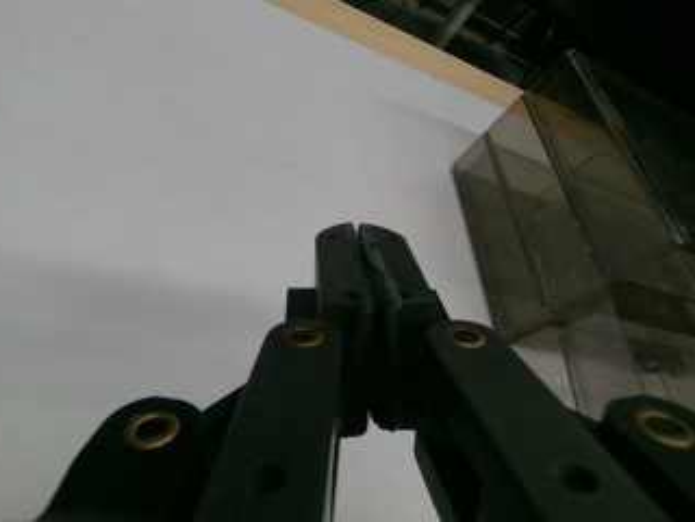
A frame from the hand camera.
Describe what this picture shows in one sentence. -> A black gripper with its jaws closed reaches over a plain white surface, with a smoky transparent compartmented container to the right and a strip of light wood along the far edge.
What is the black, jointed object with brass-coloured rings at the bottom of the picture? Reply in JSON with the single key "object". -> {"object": "robot gripper"}
I need to know which of the box seen at x=624, y=262 and the surface at x=294, y=29 is farther from the camera. -> surface at x=294, y=29
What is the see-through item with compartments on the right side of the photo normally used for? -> It is normally used for storing and sorting small items.
Distance of the box seen at x=624, y=262 relative to the surface at x=398, y=433, in inches? -> 5.0
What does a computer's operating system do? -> It manages the computer's hardware and lets other programs run.
